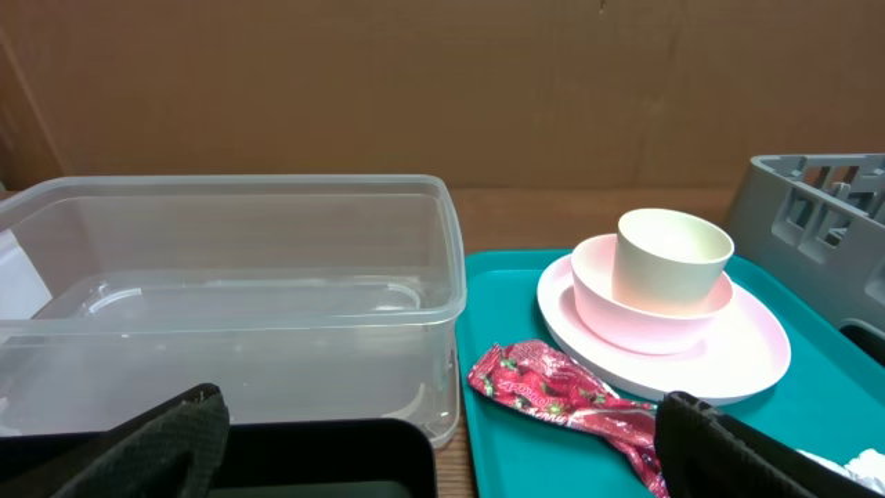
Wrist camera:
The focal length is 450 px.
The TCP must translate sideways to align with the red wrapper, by 56 mm right.
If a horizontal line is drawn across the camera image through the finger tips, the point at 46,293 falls above it.
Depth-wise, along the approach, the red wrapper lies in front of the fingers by 158 mm.
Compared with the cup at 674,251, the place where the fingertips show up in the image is lower.
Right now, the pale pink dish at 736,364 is 313 mm from the gripper tips.
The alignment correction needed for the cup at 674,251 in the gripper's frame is 167 mm right and 70 mm down.
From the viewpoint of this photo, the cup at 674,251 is 322 mm away.
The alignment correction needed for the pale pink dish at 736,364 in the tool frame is 212 mm right and 143 mm down.
